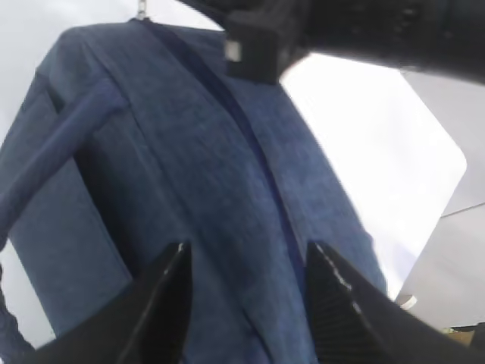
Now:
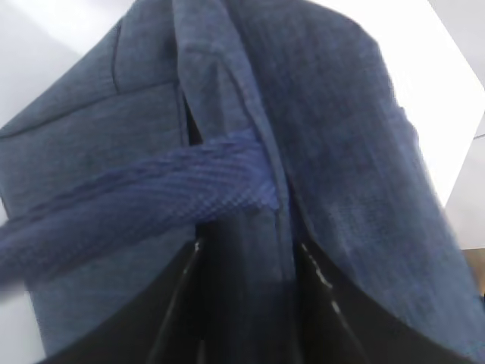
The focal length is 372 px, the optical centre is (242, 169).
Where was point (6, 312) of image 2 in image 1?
[20, 274]
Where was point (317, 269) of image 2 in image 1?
on the gripper
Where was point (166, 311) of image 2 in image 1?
on the gripper
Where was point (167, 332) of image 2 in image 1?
on the gripper
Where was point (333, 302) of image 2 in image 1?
on the gripper
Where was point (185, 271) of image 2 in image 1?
on the gripper
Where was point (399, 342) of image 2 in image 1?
on the gripper
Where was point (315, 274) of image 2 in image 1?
on the gripper
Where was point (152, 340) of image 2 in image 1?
on the gripper
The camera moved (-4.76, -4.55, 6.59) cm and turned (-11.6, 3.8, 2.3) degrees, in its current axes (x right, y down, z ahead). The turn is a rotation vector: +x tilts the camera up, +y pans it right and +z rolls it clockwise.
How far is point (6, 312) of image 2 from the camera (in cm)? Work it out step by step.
Match in image 1: (20, 274)
Lens distortion: small
Without the rotation = (20, 274) rotated by (11.6, -3.8, -2.3) degrees = (-2, 208)
Shift in y = 208 − 312 = -104 px
Pixels from centre = 208 − 169 = 39 px
Depth = (focal length × move down − pixels from centre × move ahead) / shift = (372 × (-4.55) − 39 × 6.59) / (-104) = (-1692.6 − 257.01) / (-104) = -1949.61 / (-104) = 18.7 cm
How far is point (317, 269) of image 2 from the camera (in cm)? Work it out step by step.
Match in image 1: it moves with the camera, so can't triangulate
Depth by eye ≈ 9.5 cm
